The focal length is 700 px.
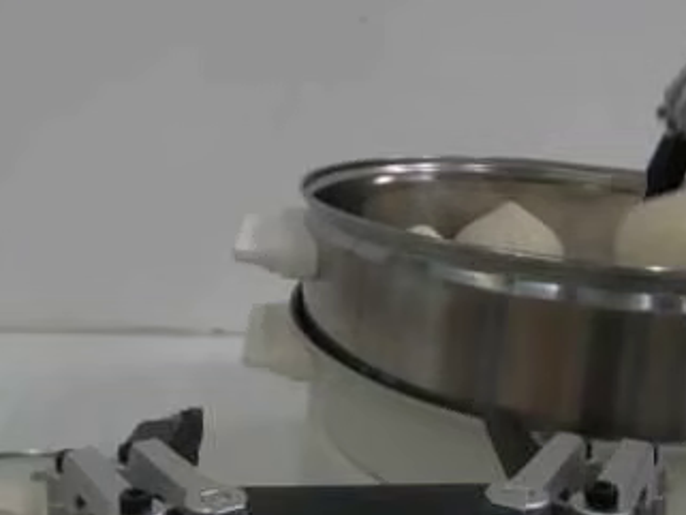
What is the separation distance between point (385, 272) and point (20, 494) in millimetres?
220

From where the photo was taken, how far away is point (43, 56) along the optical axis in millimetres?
645

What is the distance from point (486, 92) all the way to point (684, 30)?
0.660 feet

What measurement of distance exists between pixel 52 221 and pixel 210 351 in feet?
0.68

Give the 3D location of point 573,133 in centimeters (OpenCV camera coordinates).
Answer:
(23.1, -12.4, 71.5)

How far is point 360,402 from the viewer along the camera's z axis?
342 millimetres

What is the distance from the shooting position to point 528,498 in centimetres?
16.3

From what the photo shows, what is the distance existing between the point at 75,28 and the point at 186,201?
0.628ft

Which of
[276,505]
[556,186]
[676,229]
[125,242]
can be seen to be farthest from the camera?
[125,242]

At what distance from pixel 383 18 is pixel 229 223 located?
0.25 meters

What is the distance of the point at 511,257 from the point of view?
10.92 inches

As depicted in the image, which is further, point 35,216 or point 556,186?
point 35,216

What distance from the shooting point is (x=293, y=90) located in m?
0.68

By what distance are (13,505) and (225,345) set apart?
37.3 cm

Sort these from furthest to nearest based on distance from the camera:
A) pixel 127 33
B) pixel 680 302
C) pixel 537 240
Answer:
pixel 127 33 → pixel 537 240 → pixel 680 302

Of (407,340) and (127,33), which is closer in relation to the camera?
(407,340)

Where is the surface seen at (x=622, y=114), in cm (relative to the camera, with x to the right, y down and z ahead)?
(27.9, -14.3, 71.3)

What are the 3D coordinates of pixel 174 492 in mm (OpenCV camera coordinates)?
(-40, 55, 162)

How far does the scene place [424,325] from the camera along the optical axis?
11.91 inches

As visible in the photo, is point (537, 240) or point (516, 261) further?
point (537, 240)

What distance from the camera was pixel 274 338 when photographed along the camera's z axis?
401 millimetres

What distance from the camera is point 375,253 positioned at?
31.4cm

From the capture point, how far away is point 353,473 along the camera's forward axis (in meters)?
0.36
